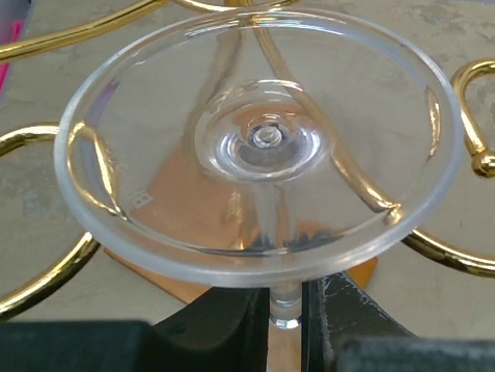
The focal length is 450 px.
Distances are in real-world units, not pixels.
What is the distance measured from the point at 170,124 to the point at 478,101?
0.48m

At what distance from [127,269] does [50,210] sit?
96mm

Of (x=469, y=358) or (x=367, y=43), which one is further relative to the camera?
(x=367, y=43)

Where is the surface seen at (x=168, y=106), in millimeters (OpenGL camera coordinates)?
(-23, 24, -141)

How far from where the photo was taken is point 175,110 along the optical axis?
14.0cm

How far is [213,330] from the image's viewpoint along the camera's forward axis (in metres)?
0.08

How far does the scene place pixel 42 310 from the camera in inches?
16.21

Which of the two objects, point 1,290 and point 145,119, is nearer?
point 145,119

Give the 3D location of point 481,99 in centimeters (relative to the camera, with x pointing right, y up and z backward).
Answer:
(28.4, 10.5, -50.0)

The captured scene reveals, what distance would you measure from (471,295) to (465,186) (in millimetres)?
117

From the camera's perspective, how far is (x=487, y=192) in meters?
0.45

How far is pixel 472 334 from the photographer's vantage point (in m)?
0.39

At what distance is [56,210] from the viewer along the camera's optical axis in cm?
45.0

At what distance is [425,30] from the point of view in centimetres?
54.7

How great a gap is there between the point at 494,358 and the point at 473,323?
0.42 metres

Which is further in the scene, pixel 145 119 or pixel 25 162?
pixel 25 162

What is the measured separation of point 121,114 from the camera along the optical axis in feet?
0.45

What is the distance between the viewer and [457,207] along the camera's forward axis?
0.44 meters

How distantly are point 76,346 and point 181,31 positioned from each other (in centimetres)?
13.2

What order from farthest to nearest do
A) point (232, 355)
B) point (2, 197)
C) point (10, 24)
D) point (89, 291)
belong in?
point (10, 24) → point (2, 197) → point (89, 291) → point (232, 355)

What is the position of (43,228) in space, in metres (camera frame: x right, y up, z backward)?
(-0.182, -0.038, -0.442)

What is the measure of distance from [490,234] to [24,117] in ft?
1.62

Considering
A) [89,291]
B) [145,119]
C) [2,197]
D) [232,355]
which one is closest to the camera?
[232,355]
